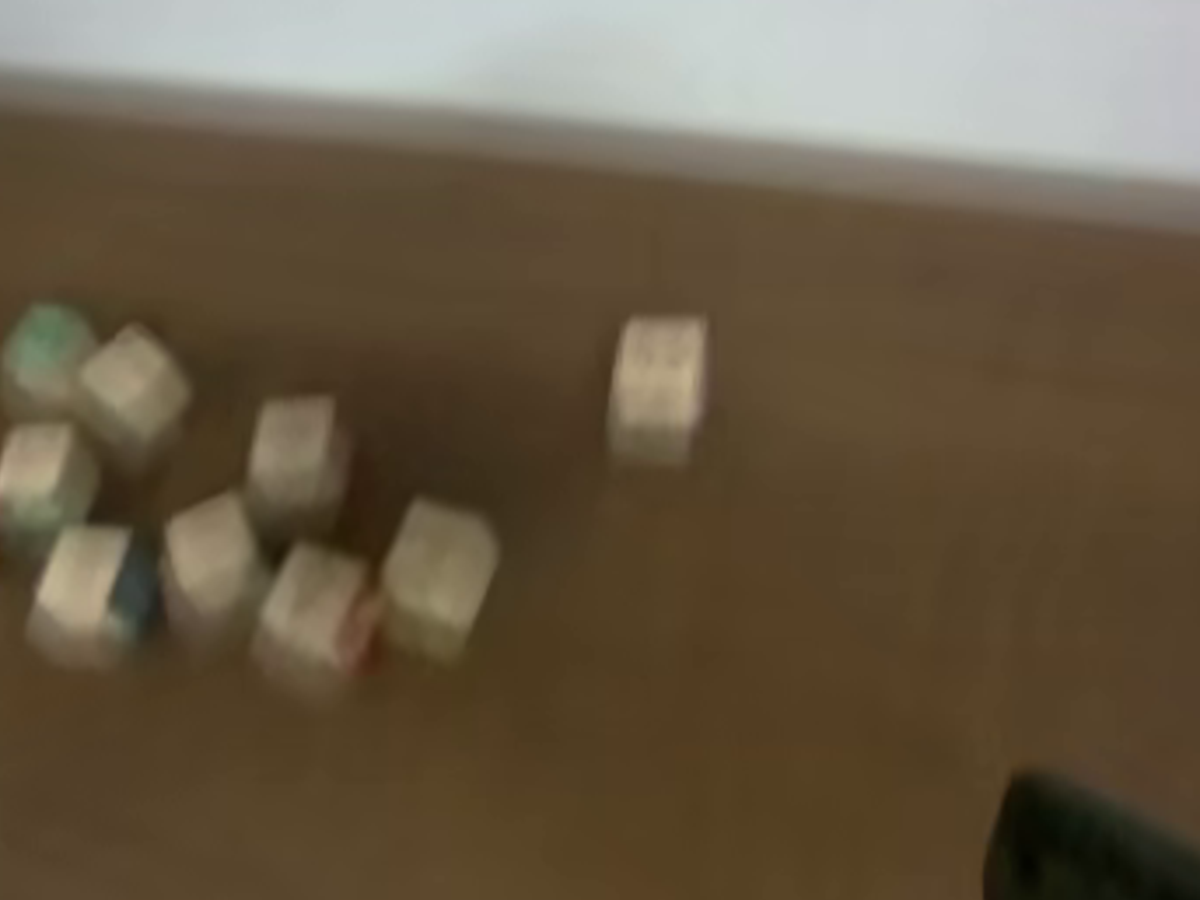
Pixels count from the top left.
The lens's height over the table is 39 centimeters.
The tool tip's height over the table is 29 centimeters.
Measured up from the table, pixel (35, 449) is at 3 centimeters.
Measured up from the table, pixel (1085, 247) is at 0 centimeters.
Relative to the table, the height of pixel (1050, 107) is 3 centimeters.
